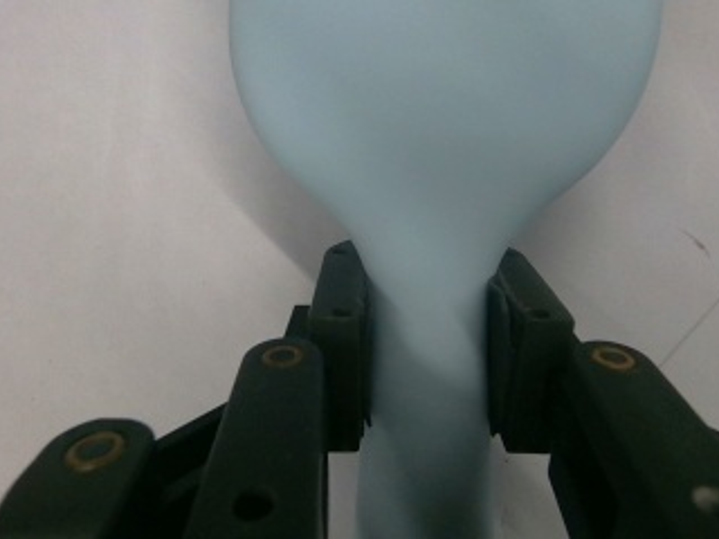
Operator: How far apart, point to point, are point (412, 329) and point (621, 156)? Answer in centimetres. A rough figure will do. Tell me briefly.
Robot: Roughly 7 cm in a straight line.
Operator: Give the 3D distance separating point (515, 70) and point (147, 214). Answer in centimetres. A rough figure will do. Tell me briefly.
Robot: That's roughly 9 cm.
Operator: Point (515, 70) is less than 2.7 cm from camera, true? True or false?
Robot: false
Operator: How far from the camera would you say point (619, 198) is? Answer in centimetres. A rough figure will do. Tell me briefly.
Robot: Depth: 11 cm.
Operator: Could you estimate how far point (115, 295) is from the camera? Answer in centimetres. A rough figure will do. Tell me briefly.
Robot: 12 cm from the camera.
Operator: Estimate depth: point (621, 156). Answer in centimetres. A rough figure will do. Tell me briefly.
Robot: About 11 cm from the camera.
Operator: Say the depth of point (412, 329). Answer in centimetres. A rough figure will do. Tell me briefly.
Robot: I'd estimate 8 cm.
